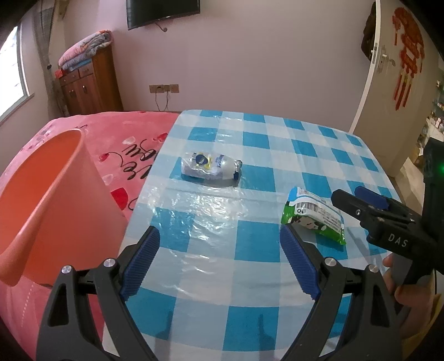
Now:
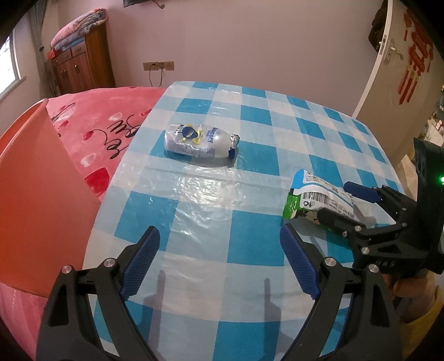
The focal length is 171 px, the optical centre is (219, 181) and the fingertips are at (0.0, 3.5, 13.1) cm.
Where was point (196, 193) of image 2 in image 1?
[209, 208]
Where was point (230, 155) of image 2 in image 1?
[235, 177]
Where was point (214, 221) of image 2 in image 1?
[223, 229]
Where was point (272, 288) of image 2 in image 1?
[270, 279]
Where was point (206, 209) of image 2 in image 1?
[217, 220]
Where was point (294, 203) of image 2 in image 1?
[289, 212]
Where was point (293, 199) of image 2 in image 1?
[288, 209]
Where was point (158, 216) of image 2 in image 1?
[179, 226]
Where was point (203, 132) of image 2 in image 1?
[212, 159]
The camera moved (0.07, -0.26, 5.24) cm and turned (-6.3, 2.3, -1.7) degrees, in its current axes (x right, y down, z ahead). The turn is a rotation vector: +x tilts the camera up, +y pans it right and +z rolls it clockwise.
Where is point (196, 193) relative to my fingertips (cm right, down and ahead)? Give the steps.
Same point in image 1: (209, 208)
Lens distortion: small
Without the rotation = (209, 208) rotated by (6.3, -2.3, 1.7) degrees = (202, 189)
Disparity in x = 202 − 196 = 6 px, too small to triangulate
Depth ≈ 18.3 cm
Right of the camera = (x − centre x) × depth / focal length = (196 − 219) × 18.3 / 171 = -2.5 cm
Down from the camera = (y − centre y) × depth / focal length = (193 − 181) × 18.3 / 171 = 1.3 cm
Offset = (right, down, depth) − fingertips = (-2.5, 1.3, 18.3) − (0.0, 3.5, 13.1) = (-2.5, -2.2, 5.2) cm
Would closing now pinch that exact spot? no
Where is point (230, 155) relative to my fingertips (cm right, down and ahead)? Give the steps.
Same point in image 1: (235, 177)
Lens distortion: small
Without the rotation = (235, 177) rotated by (6.3, -2.3, 1.7) degrees = (229, 158)
Disparity in y = 158 − 155 = 3 px, too small to triangulate
Depth ≈ 20.7 cm
Right of the camera = (x − centre x) × depth / focal length = (230 − 219) × 20.7 / 171 = 1.3 cm
Down from the camera = (y − centre y) × depth / focal length = (155 − 181) × 20.7 / 171 = -3.1 cm
Offset = (right, down, depth) − fingertips = (1.3, -3.1, 20.7) − (0.0, 3.5, 13.1) = (1.3, -6.6, 7.6) cm
Would closing now pinch that exact spot? no
